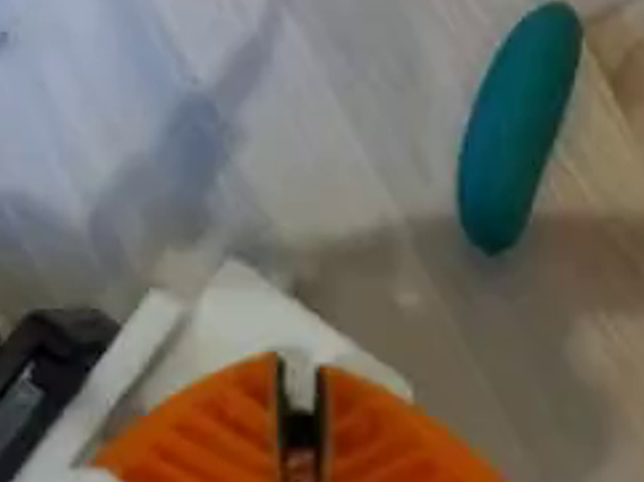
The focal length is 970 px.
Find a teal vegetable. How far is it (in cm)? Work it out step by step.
Location: (517, 123)
Edge pixels: (471, 243), (556, 2)
Apparent span = sqrt((556 - 471)^2 + (243 - 2)^2) = 256 px
Actual span ≈ 8.9 cm
Depth = focal length * actual span / apparent span = 970 * 8.9 / 256 = 33.7 cm
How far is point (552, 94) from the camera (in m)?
0.34
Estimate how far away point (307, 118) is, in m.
0.38
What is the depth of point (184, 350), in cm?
20.6
